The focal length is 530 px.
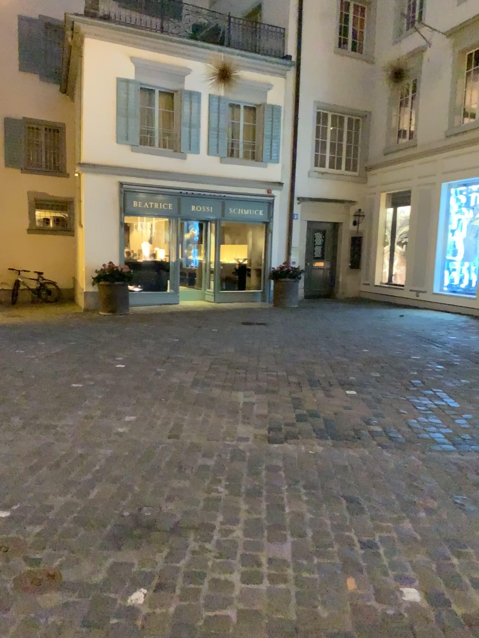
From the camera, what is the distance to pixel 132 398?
4547 millimetres

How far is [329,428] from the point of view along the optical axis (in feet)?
12.8

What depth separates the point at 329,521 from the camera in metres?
2.54

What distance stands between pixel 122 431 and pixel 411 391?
269cm

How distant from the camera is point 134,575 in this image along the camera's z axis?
2.07 metres

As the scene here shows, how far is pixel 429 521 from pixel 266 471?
3.10ft

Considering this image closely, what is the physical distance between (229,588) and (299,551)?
15.8 inches

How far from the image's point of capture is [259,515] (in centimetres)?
257

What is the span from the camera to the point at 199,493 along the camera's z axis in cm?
281

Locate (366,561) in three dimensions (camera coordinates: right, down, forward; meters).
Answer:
(0.53, 1.03, 2.20)

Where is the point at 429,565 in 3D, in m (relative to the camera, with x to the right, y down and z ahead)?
(0.78, 1.04, 2.18)

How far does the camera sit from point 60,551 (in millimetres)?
2225

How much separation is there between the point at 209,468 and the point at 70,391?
6.79 ft

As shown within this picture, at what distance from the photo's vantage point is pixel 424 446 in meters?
3.59

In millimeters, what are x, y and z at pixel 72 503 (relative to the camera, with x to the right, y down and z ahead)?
(-832, 959, 2652)

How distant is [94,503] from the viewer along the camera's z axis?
2662 millimetres
